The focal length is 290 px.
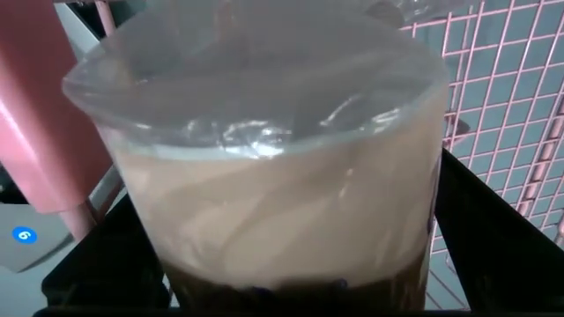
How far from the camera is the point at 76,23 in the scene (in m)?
0.451

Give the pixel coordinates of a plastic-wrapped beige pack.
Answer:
(274, 202)

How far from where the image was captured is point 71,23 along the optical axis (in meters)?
0.447

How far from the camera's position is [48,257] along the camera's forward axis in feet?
2.280

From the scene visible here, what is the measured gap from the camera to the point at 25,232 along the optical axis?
2.118 feet

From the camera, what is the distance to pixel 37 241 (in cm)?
66.0

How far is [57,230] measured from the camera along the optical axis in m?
0.649
